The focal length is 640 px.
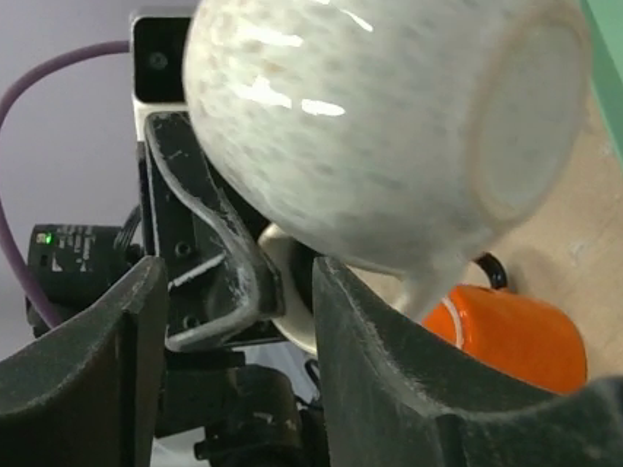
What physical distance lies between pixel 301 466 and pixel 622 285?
0.789 feet

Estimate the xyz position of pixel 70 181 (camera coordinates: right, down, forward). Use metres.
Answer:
(-0.255, -0.055, 0.646)

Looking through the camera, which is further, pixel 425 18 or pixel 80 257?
pixel 80 257

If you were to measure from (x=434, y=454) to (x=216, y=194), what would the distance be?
18.5 centimetres

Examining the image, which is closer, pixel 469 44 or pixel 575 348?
pixel 469 44

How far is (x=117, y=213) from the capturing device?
677 millimetres

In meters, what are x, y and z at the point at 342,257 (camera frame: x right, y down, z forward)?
(0.007, 0.006, 0.162)

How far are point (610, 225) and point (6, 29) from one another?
20.98 inches

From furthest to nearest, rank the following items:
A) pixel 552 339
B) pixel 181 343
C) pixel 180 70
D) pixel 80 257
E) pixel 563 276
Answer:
1. pixel 563 276
2. pixel 552 339
3. pixel 80 257
4. pixel 180 70
5. pixel 181 343

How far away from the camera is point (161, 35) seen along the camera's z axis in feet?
0.918

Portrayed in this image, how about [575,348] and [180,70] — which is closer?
[180,70]

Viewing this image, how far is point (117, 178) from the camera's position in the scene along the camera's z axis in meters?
0.662

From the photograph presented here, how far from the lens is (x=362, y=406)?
0.093m

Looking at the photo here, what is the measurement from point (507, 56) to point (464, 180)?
0.028m

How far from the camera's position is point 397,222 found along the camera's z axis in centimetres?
15.1

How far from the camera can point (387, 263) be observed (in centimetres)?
16.5

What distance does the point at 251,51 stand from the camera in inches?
5.51

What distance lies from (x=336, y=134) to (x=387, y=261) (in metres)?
0.040

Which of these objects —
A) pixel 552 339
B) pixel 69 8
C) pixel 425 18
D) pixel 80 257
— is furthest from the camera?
pixel 69 8

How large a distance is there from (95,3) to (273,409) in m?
0.412

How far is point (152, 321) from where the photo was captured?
0.121m

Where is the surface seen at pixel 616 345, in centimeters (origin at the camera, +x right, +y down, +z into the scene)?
(16.9, 6.2, 37.6)

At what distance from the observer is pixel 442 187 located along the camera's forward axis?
145 mm
